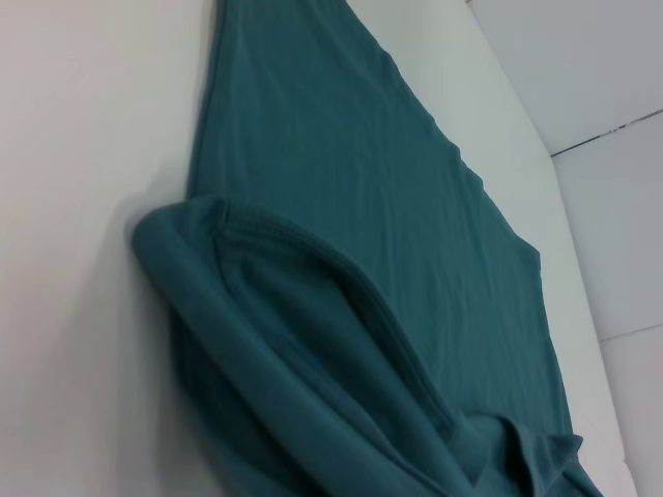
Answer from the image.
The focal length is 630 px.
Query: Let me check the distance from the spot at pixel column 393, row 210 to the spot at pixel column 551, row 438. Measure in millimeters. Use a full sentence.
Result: The estimated distance from the spot at pixel column 551, row 438 to the spot at pixel column 393, row 210 is 270 millimeters.
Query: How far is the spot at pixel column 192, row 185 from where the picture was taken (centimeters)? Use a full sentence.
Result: Along the camera's viewing axis, the spot at pixel column 192, row 185 is 25.9 centimeters out.
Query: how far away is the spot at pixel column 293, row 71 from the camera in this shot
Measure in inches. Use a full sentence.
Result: In camera coordinates, the spot at pixel column 293, row 71 has a depth of 14.5 inches.
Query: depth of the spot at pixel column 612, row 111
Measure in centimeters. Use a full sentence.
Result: Measured from the camera, the spot at pixel column 612, row 111 is 108.7 centimeters away.
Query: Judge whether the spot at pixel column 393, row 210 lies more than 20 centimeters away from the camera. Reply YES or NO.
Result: YES
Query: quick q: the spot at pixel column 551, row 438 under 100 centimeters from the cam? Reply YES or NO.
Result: YES
